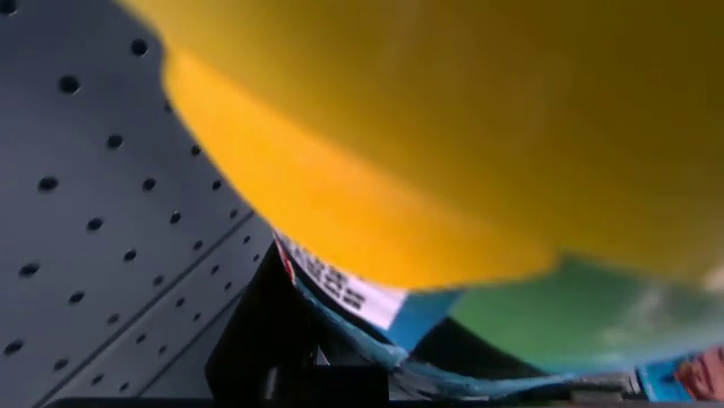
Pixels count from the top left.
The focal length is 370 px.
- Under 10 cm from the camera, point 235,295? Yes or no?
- No.
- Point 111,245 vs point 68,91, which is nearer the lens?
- Of the two, point 111,245 and point 68,91, the one nearest the camera is point 68,91.
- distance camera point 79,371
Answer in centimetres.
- Seen from the camera, point 79,371 lies at a depth of 16.5 cm.
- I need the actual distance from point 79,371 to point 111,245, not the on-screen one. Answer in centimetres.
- Point 79,371 and point 111,245 sit about 6.6 cm from each other.
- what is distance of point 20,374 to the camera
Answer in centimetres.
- From the look of it, point 20,374 is 14.3 cm from the camera.
